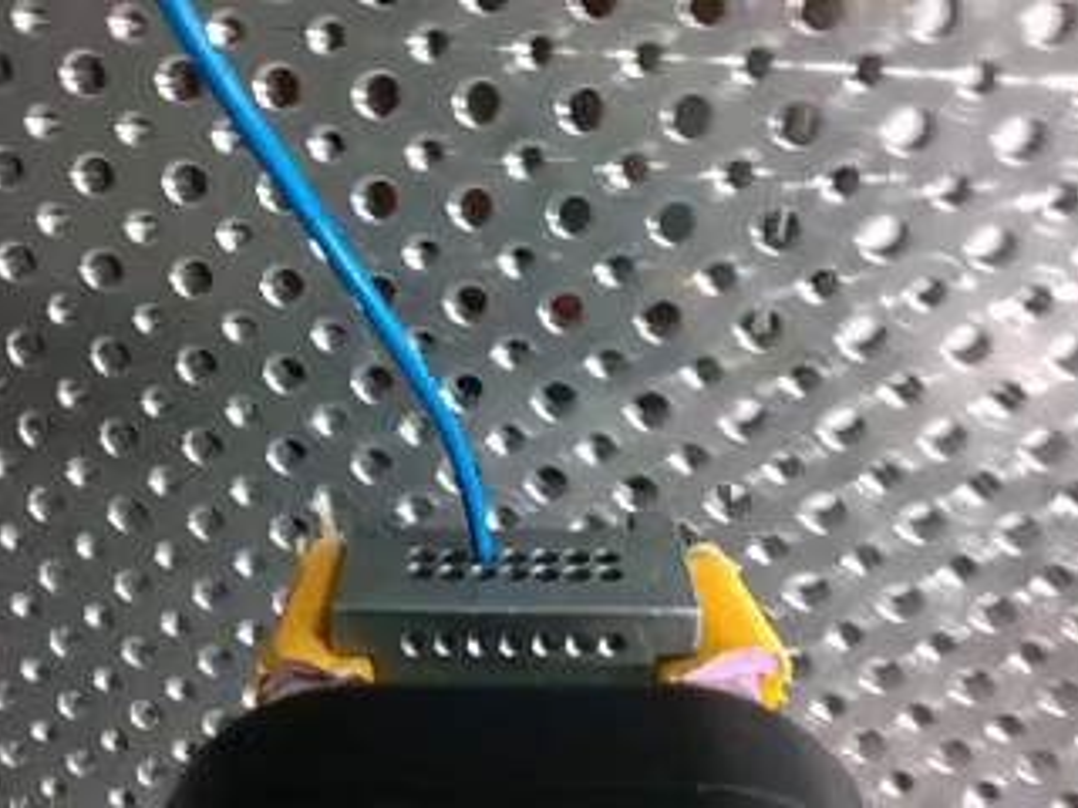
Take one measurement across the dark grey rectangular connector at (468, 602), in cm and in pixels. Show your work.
Actual size ≈ 4.0 cm
Edges: (334, 604), (695, 600)
Size in pixels = √((695 - 334)² + (604 - 600)²) = 361 px
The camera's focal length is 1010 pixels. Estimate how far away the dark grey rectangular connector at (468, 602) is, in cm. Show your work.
Distance = focal length · actual size / size in pixels = 1010 · 4.0 / 361 = 11.2 cm
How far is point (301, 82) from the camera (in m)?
0.200
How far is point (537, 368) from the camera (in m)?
0.217
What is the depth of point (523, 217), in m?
0.204
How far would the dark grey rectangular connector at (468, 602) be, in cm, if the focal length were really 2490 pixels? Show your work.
Distance = focal length · actual size / size in pixels = 2490 · 4.0 / 361 = 27.6 cm
